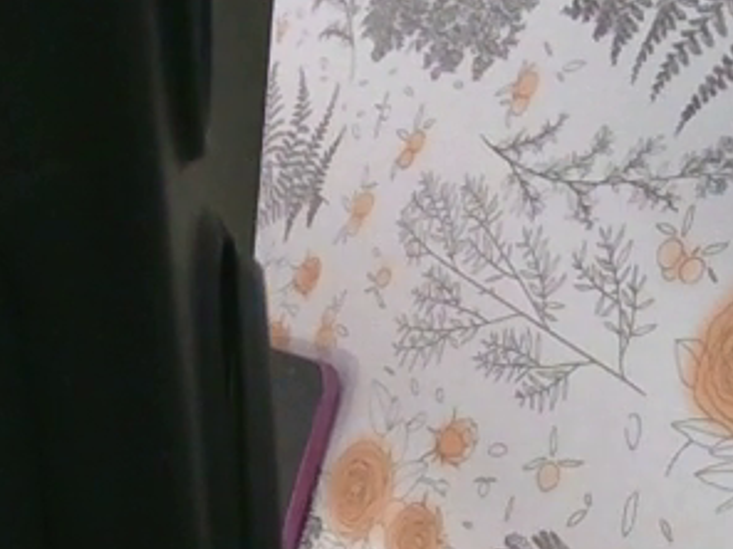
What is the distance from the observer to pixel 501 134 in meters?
0.417

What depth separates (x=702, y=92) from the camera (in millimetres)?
347

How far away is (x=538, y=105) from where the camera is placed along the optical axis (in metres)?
0.405

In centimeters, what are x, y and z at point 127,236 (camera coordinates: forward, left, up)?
(4.8, 1.1, 0.2)

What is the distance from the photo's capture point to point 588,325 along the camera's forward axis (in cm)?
35.3

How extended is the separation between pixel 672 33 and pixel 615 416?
0.408 ft

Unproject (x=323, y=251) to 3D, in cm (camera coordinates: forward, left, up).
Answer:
(49.2, 2.1, 1.0)

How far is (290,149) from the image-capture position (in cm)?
54.2

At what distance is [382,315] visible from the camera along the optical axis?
0.441 metres

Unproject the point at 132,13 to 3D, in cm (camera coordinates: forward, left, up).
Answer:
(4.8, 1.1, 1.2)

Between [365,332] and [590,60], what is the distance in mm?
136

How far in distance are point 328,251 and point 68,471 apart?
1.446 feet

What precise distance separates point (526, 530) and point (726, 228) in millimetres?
109

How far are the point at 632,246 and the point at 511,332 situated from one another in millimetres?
53

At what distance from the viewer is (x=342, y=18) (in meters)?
0.536

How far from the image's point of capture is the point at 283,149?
1.799 ft

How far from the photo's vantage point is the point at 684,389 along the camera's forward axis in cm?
31.6

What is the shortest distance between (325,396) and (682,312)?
0.533ft
